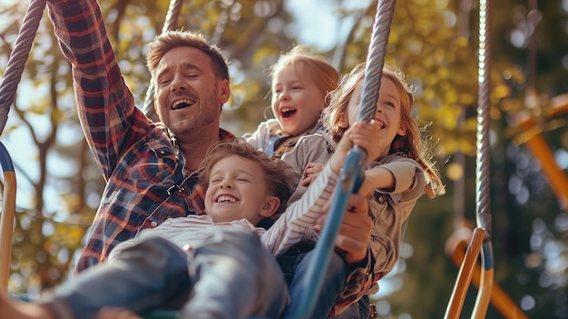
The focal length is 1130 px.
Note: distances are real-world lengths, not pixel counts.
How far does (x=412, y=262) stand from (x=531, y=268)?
40.3 inches

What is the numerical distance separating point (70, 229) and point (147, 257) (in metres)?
3.76

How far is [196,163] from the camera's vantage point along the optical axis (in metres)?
3.23

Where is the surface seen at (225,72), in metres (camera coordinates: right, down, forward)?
(-0.18, -0.27, 3.46)

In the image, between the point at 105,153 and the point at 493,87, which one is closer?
the point at 105,153

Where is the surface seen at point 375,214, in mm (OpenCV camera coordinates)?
(224, 136, 2771)

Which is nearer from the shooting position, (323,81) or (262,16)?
(323,81)

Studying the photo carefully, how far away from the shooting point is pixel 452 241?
517 centimetres

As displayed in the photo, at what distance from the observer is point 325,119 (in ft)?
9.98

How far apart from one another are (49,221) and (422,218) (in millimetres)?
4934

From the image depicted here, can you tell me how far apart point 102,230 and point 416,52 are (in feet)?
12.0

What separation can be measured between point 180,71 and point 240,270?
4.35ft

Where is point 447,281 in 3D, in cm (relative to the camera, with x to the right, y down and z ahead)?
(137, 102, 946)

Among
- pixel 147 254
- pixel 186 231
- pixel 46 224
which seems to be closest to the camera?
pixel 147 254

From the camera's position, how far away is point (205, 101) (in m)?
3.27

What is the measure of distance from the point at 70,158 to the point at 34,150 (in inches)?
255

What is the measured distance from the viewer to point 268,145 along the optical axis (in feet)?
11.5

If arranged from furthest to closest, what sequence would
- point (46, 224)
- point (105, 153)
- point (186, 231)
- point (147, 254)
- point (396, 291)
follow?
point (396, 291), point (46, 224), point (105, 153), point (186, 231), point (147, 254)

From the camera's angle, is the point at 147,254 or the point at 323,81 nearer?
the point at 147,254

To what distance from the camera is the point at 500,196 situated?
33.7ft

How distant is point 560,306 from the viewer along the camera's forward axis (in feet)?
30.9

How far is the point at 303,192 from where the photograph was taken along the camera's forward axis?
280 cm

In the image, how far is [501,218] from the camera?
10141 mm
